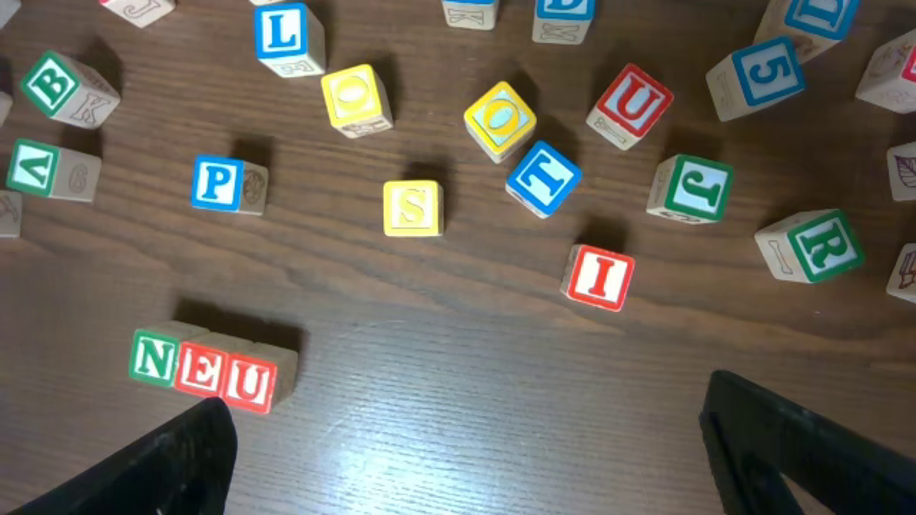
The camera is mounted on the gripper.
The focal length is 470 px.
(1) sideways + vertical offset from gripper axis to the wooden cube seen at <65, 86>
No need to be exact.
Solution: Left by 233 millimetres, then up by 49 millimetres.
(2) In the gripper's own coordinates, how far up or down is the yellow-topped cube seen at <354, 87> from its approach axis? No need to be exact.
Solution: Up by 49 millimetres.
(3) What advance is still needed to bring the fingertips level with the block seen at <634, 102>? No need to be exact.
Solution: 182 millimetres.
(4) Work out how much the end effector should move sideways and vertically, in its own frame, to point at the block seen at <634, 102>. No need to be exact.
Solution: Right by 94 millimetres, then up by 44 millimetres.
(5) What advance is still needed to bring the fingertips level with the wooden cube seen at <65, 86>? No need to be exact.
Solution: 217 millimetres.
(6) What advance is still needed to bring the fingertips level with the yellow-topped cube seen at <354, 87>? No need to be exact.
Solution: 199 millimetres.
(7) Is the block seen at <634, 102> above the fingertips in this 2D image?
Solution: Yes.
